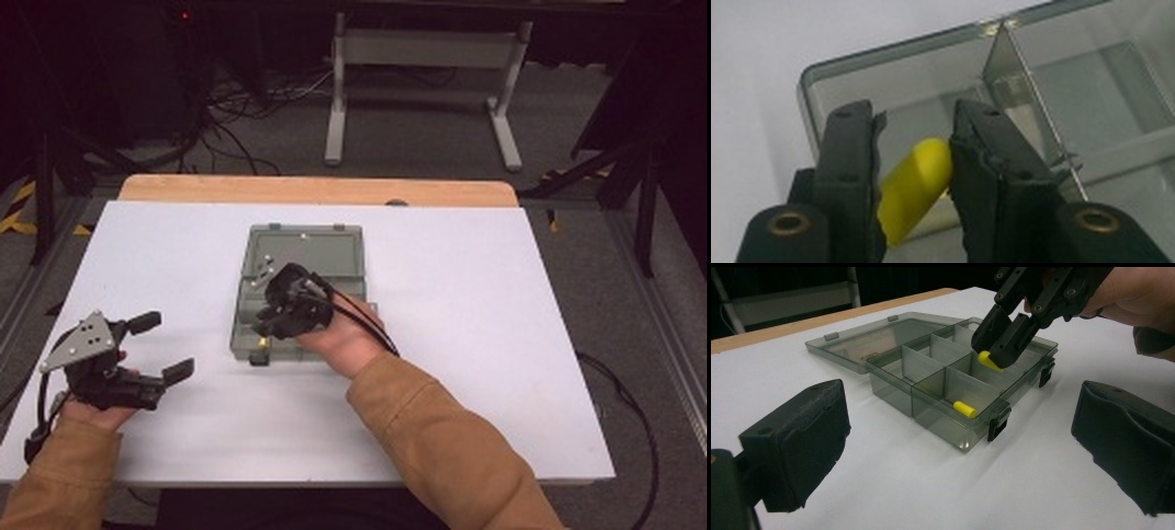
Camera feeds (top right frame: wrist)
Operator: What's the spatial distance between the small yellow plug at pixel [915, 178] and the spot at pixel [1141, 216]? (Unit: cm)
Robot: 11.5 centimeters
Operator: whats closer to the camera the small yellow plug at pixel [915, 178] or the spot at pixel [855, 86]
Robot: the small yellow plug at pixel [915, 178]
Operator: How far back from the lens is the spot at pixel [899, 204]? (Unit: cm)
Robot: 9.2 centimeters
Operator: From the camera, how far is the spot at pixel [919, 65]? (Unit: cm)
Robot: 16.1 centimeters
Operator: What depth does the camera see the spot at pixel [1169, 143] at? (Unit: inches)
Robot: 6.3 inches
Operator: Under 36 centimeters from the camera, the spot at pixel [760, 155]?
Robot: yes
